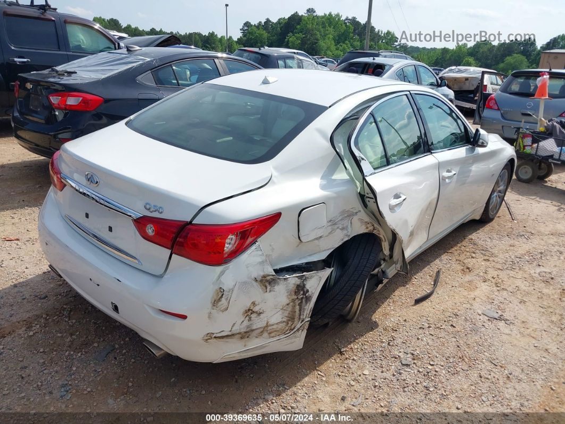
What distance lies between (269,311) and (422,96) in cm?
236

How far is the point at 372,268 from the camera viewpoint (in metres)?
2.84

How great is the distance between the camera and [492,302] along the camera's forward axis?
354 cm

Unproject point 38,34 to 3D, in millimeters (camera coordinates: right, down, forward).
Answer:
(-3843, -2789, 7109)

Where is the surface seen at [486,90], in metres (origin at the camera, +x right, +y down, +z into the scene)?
(4.91, -2.91, 10.86)

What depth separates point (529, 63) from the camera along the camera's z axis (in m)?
69.1

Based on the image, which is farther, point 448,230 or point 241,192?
point 448,230

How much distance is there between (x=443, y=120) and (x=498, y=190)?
64.2 inches

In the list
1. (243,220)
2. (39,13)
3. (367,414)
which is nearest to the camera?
(243,220)

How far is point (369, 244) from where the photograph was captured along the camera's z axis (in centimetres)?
287

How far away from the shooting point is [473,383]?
2672 mm

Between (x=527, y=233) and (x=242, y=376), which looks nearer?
(x=242, y=376)

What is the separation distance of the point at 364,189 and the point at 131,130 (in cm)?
152

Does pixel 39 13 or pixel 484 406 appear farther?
pixel 39 13

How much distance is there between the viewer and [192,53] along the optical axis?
225 inches

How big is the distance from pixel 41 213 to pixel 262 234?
5.05 ft

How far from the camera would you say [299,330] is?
8.02ft

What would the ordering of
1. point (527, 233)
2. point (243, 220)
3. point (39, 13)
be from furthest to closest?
point (39, 13) > point (527, 233) > point (243, 220)

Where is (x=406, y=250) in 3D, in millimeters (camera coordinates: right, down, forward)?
(903, 278, 3271)

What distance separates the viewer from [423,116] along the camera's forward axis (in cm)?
358

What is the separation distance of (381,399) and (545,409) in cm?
92

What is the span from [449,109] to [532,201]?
9.55 feet

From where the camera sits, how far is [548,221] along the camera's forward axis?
5355 millimetres
